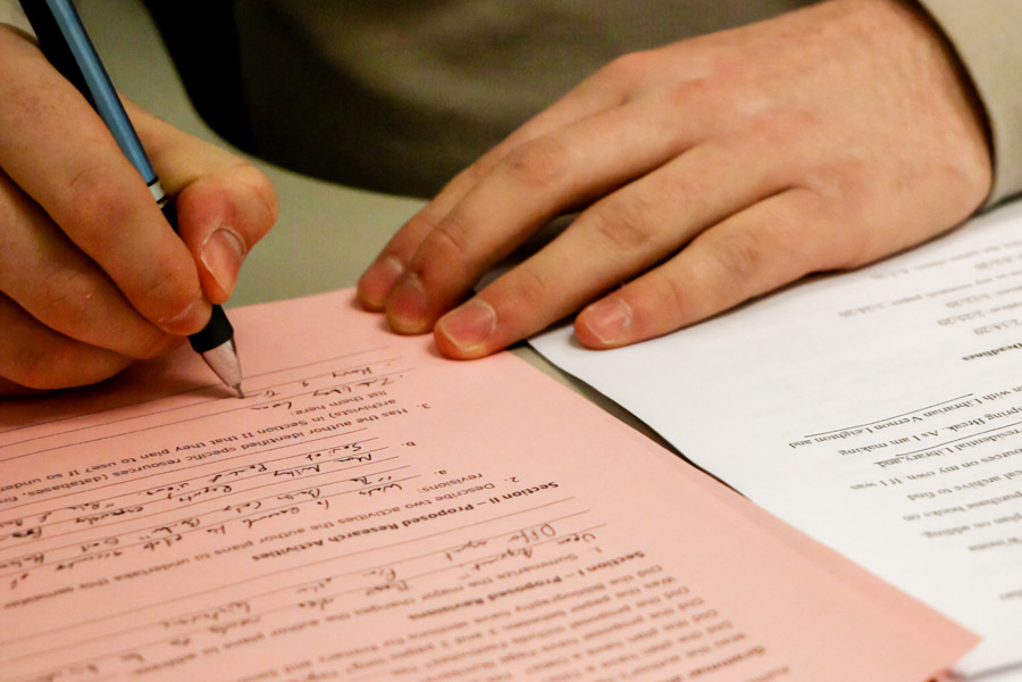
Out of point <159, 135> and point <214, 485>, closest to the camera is point <214, 485>.
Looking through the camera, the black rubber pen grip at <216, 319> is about 26.8 centimetres away.
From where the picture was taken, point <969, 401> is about 25.5 centimetres away.
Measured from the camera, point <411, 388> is 27.6 centimetres away.
